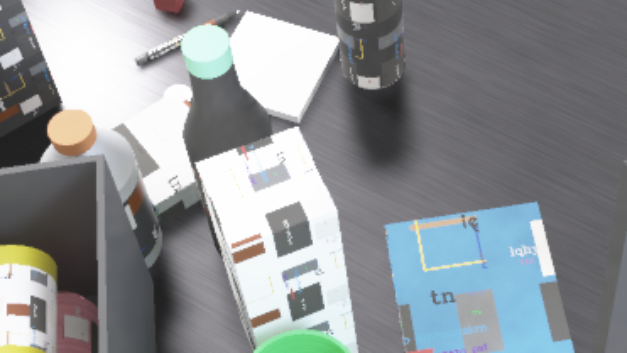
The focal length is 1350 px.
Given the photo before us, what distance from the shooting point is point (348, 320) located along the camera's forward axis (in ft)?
2.988

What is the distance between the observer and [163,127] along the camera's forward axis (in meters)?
1.071

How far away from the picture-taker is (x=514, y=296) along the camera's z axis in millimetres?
979

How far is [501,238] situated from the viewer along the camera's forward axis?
1.006m

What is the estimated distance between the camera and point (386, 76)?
1.091 meters

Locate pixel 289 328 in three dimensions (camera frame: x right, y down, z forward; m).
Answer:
(-0.015, 0.098, 0.889)

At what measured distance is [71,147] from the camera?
0.914 metres

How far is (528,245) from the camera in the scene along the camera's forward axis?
1.001 m

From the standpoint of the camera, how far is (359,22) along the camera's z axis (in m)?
1.032

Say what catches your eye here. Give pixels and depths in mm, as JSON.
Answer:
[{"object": "bottle", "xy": [7, 342], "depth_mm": 867}, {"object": "tile", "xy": [281, 63], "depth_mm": 1120}, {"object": "box", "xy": [279, 238], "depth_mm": 799}]
